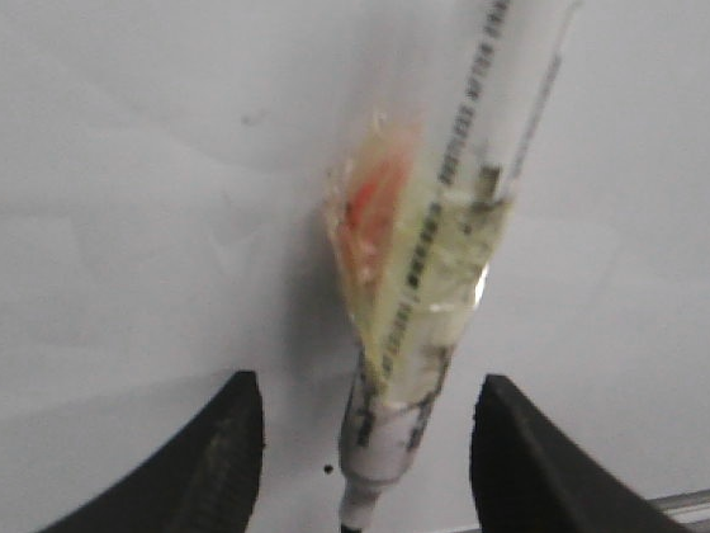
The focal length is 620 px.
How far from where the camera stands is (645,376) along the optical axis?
158 mm

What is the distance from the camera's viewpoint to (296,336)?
4.89 inches

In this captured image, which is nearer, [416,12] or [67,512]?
[416,12]

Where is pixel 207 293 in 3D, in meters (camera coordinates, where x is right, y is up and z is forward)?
(-0.026, -0.005, 0.114)

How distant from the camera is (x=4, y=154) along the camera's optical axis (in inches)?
3.64

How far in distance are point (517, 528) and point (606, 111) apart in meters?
0.073

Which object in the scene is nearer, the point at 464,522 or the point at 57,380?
the point at 57,380

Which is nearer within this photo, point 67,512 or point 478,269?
point 478,269

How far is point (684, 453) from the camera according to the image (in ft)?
0.598

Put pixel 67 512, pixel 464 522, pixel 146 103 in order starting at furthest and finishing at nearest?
pixel 464 522 → pixel 67 512 → pixel 146 103

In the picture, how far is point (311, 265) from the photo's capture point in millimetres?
116

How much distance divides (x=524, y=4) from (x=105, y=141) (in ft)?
0.209

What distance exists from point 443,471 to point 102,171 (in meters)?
0.107

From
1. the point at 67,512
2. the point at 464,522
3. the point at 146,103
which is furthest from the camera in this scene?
the point at 464,522

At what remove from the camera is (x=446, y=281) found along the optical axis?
0.098 m

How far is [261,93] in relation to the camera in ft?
0.317

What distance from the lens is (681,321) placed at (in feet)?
0.492

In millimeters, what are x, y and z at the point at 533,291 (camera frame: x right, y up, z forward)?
(38, -5, 132)

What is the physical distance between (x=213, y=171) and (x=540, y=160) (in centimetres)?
5.9

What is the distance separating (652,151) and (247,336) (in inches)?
3.40

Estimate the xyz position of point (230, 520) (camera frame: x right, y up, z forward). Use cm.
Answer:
(-1.8, -3.6, 9.2)

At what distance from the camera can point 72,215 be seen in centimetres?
10.0

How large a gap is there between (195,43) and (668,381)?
140 mm
